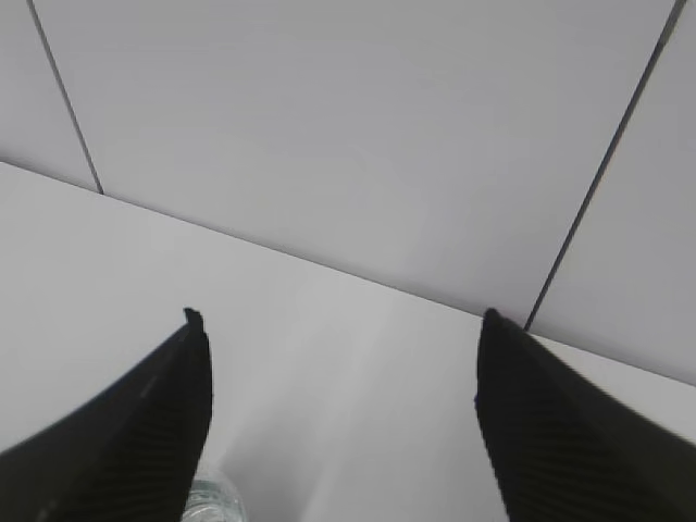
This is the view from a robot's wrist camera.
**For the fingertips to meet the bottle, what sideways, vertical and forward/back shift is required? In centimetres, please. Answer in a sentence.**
For the tool tip to get to the bottle, move it 5.8 centimetres to the left, 13.4 centimetres down and 7.4 centimetres forward.

